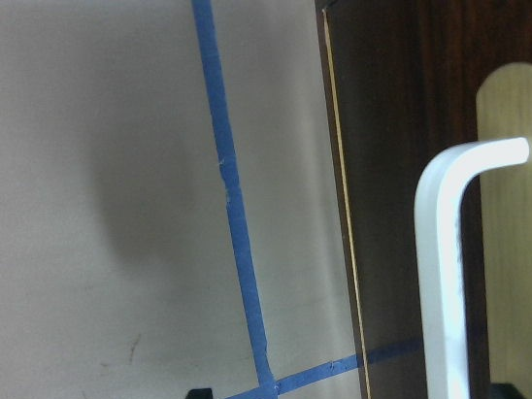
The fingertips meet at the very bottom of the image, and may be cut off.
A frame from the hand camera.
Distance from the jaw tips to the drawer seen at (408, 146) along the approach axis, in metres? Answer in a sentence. The axial distance from the jaws to the drawer seen at (408, 146) is 0.05 metres.
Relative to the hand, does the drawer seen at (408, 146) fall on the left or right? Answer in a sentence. Compared with the jaws, the drawer seen at (408, 146) is off to the right.
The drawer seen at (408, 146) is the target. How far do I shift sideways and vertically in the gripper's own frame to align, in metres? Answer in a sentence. The sideways and vertical offset from the gripper's axis to the drawer seen at (408, 146) is 0.03 metres to the right and 0.09 metres up.
